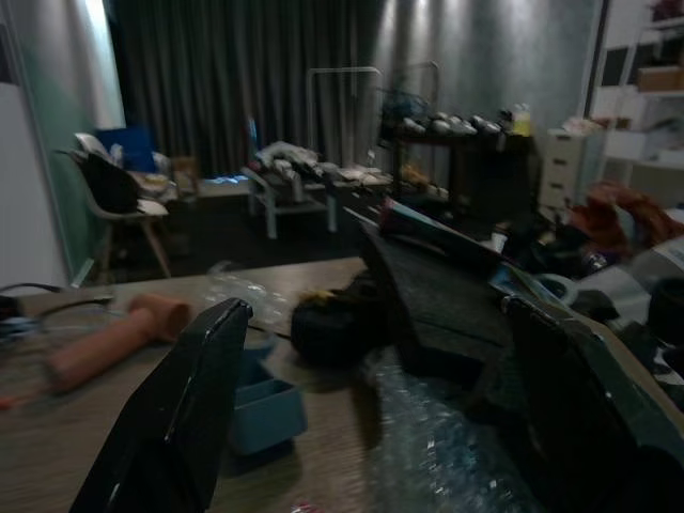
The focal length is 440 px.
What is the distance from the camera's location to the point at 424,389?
0.224m

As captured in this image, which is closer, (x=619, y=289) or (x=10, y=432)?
(x=10, y=432)

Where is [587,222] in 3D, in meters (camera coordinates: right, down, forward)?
(0.278, -0.035, 0.495)

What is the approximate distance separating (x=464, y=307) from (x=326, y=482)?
14.3 centimetres

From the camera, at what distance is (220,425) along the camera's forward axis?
0.082m

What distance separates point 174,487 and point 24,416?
0.331 meters

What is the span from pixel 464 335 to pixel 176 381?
208 mm

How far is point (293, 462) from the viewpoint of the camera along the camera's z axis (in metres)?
0.264

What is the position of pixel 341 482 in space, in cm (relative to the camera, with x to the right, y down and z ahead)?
(-0.2, 13.3, 25.0)

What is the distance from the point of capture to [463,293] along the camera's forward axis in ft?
1.072

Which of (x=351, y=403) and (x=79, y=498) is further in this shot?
(x=351, y=403)

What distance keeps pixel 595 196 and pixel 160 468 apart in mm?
527

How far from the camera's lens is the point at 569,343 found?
80 mm

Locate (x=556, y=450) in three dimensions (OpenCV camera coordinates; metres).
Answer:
(0.040, 0.037, 0.081)

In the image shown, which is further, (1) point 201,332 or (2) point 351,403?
(2) point 351,403

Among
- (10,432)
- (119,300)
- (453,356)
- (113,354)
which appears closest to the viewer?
(453,356)

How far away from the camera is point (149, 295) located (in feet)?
1.378

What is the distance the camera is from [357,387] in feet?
1.103

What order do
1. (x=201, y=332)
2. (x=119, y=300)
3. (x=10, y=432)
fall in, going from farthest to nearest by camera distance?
(x=119, y=300) → (x=10, y=432) → (x=201, y=332)

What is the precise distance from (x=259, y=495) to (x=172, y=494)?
7.91 inches

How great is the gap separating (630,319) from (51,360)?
1.545 feet

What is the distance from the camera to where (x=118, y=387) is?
1.137 feet

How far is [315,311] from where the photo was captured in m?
0.372
